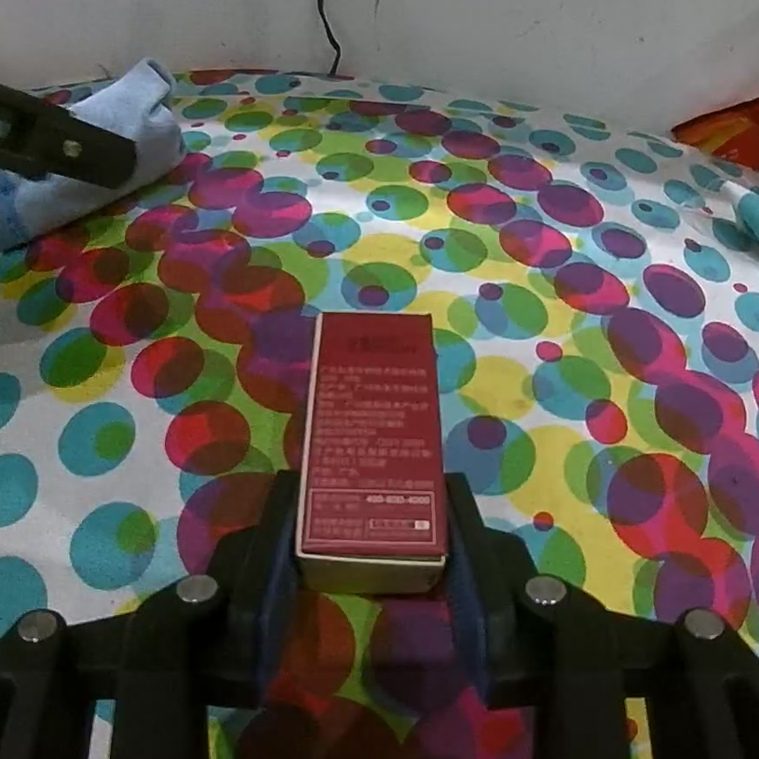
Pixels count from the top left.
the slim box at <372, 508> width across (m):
0.03
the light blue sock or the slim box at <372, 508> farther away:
light blue sock
